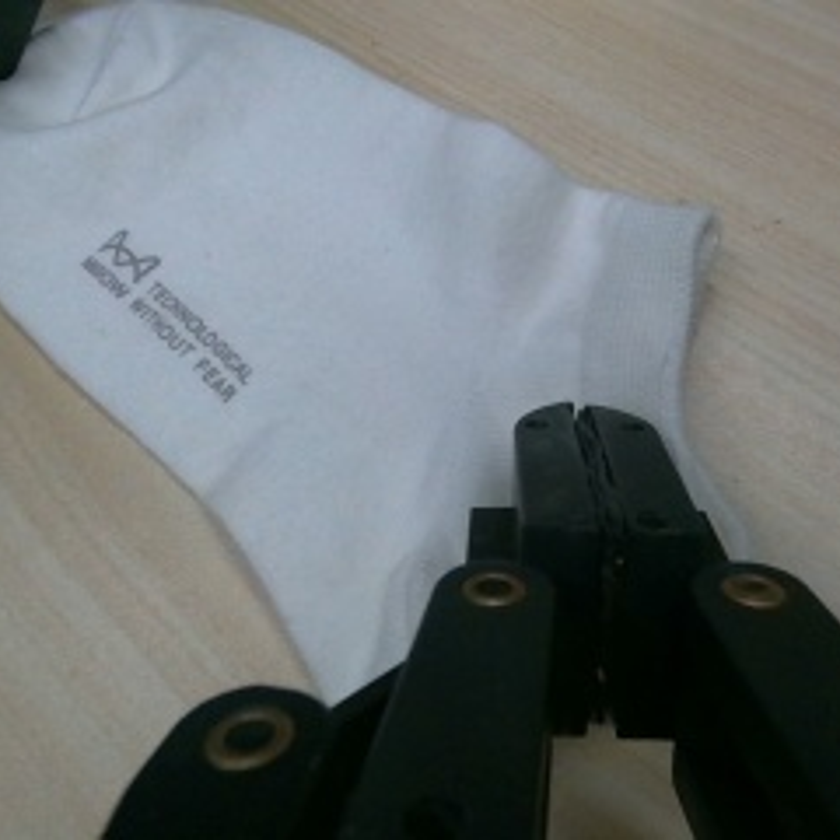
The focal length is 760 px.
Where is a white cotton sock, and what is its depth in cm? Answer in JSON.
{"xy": [316, 274], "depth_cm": 13.9}
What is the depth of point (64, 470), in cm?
13.2
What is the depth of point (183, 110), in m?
0.154
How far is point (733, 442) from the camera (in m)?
0.120
